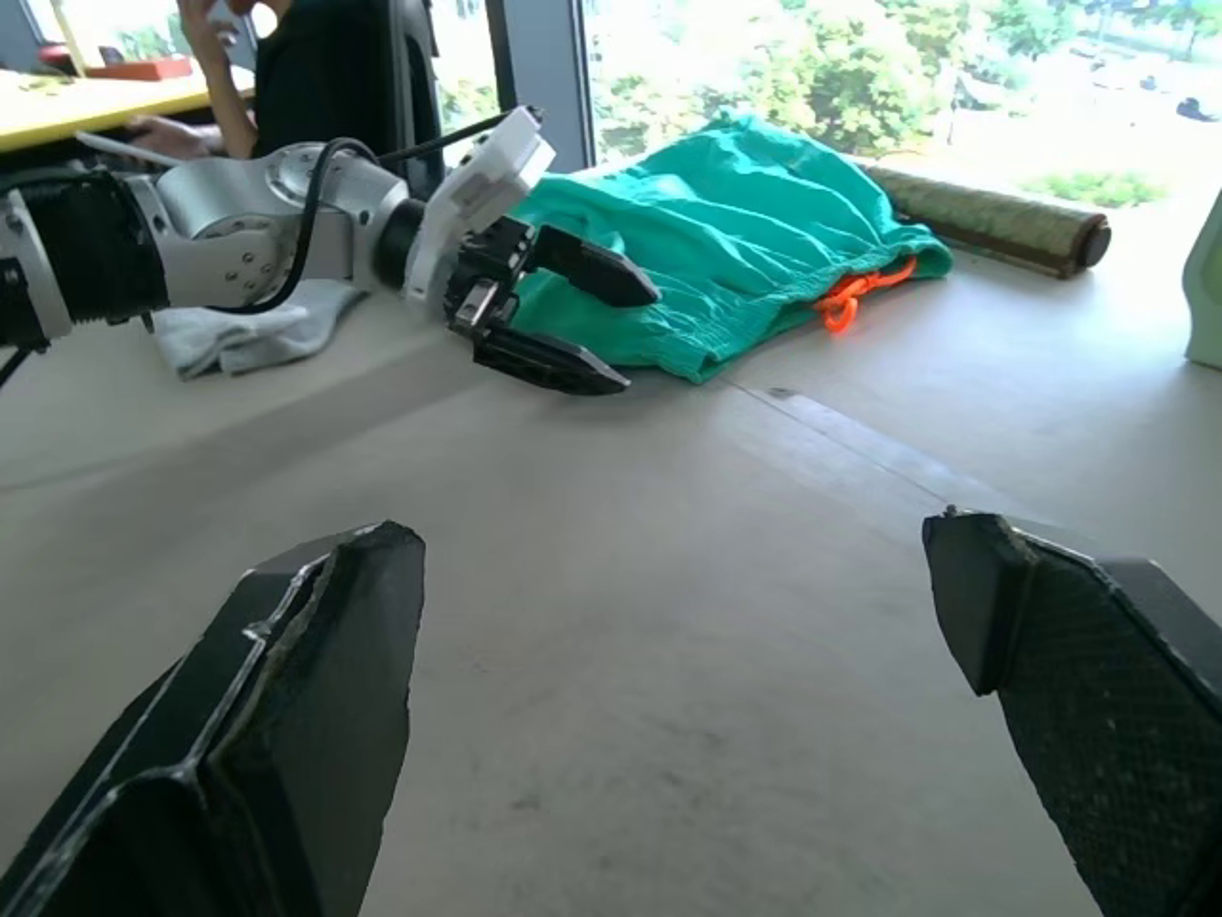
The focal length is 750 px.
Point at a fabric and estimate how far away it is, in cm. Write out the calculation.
Pixel: (201, 342)
Endpoints: (162, 350), (343, 312)
Apparent size = √((343 - 162)² + (350 - 312)²) = 185 px
Physical size ≈ 10.6 cm
Depth = focal length × physical size / apparent size = 750 × 10.6 / 185 = 43.0 cm
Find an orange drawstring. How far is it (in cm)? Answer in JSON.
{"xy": [837, 306], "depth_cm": 44.4}
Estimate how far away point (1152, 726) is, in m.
0.063
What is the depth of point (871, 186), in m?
0.547
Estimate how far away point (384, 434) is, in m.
0.362
